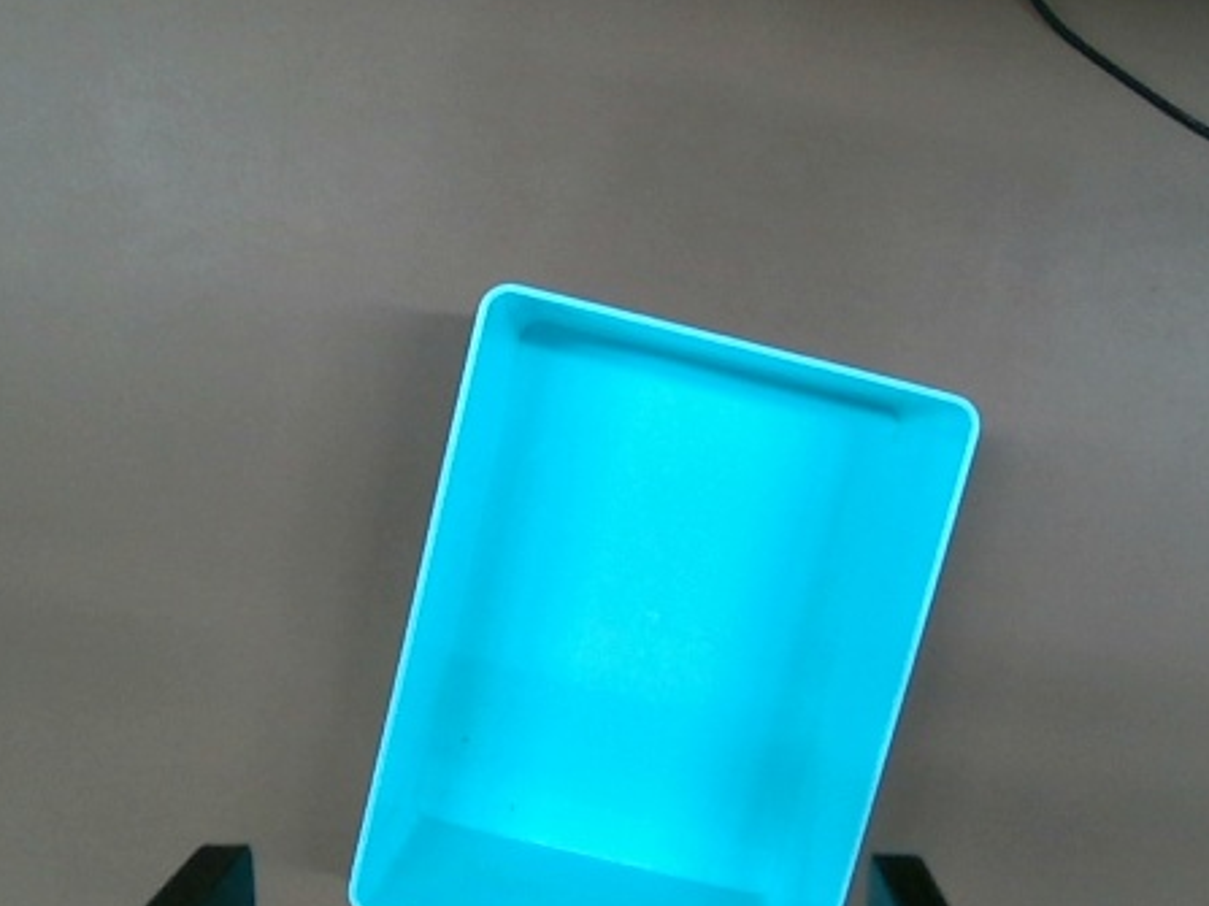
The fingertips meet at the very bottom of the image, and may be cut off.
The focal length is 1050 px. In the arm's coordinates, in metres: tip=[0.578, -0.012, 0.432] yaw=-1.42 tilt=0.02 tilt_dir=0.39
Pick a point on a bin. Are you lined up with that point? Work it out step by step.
Bin: at (672, 650)
Where the gripper would land: (617, 525)
Gap right in the picture ≈ 0.030 m
Gap up in the picture ≈ -0.073 m
Picture right, in the arm's axes = (cos(yaw), sin(yaw)) = (cos(-1.42), sin(-1.42)) = (0.150, -0.989)
Picture up, in the arm's axes = (-sin(yaw), cos(yaw)) = (0.989, 0.150)
Move = gap right × picture right + gap up × picture up = 0.030 × (0.150, -0.989) + (-0.073) × (0.989, 0.150) = (-0.068, -0.041) m
New position = tip + move = (0.578, -0.012) + (-0.068, -0.041) = (0.510, -0.053) m
Distance to move = √((-0.068)² + (-0.041)²) = 0.079 m
Lined up (within 0.02 m)? 0.079 ≥ 0.02, so no
